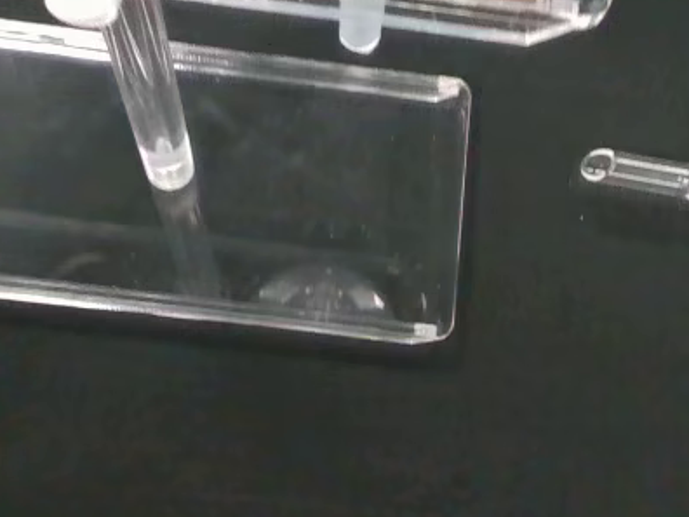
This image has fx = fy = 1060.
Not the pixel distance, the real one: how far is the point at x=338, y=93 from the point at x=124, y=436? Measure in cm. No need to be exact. about 14 cm
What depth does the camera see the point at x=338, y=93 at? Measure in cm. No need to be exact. about 37 cm
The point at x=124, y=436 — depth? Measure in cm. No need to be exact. about 33 cm
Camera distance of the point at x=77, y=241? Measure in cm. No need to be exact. about 35 cm
